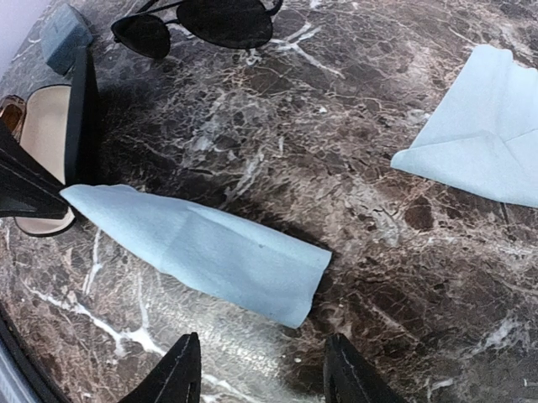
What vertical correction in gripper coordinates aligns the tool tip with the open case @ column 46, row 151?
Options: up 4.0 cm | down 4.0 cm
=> up 4.0 cm
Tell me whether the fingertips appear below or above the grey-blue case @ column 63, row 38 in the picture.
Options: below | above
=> below
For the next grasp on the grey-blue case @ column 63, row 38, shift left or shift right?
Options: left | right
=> left
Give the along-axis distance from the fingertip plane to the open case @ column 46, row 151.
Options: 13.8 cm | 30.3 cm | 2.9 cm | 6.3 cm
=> 13.8 cm
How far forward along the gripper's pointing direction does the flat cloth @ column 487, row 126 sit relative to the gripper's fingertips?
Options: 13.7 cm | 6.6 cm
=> 6.6 cm
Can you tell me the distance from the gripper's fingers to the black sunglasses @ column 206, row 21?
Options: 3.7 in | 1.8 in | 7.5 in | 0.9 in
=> 7.5 in
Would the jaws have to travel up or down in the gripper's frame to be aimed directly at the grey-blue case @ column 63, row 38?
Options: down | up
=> up
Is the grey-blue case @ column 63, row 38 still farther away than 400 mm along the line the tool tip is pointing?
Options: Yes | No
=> No
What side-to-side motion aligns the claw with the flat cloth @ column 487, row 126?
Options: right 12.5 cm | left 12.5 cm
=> right 12.5 cm
